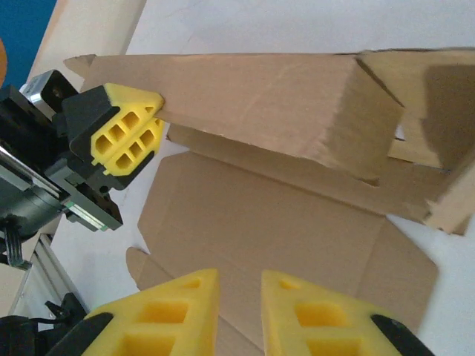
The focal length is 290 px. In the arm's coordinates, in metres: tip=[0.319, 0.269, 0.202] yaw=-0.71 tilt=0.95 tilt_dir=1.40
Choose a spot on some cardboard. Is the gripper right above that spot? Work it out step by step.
Cardboard: at (238, 222)
Spot straight below the gripper: (373, 275)
Error right in the image ≈ -0.138 m
Error up in the image ≈ 0.057 m
Image right, in the arm's axes = (cos(yaw), sin(yaw)) = (cos(-0.71), sin(-0.71)) = (0.758, -0.652)
Image up, in the arm's axes = (-sin(yaw), cos(yaw)) = (0.652, 0.758)
Move = error right × image right + error up × image up = -0.138 × (0.758, -0.652) + 0.057 × (0.652, 0.758) = (-0.067, 0.133) m
Goal = tip + move = (0.319, 0.269) + (-0.067, 0.133) = (0.252, 0.402) m
Distance to move = √((-0.067)² + 0.133²) = 0.149 m
Lined up (within 0.02 m)? 0.149 ≥ 0.02, so no
